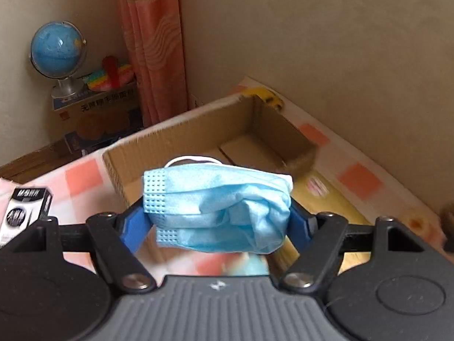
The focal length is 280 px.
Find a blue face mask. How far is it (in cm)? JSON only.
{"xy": [205, 207], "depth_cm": 12.5}
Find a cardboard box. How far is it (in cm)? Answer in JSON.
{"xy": [92, 117], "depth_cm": 94.8}
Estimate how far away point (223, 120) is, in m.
0.39
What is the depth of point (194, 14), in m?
0.72
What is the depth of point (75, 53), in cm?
84.6
